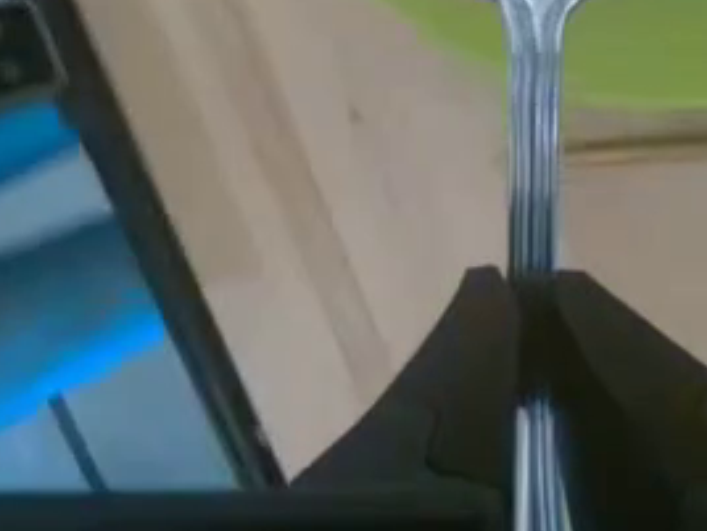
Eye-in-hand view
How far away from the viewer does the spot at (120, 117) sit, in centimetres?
approximately 38.8 cm
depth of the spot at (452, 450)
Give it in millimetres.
approximately 65 mm
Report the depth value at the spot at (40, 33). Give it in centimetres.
approximately 37.1 cm
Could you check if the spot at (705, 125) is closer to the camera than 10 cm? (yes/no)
no
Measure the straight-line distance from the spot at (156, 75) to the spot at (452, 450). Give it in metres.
approximately 0.328 m
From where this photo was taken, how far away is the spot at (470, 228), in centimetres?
approximately 30.9 cm
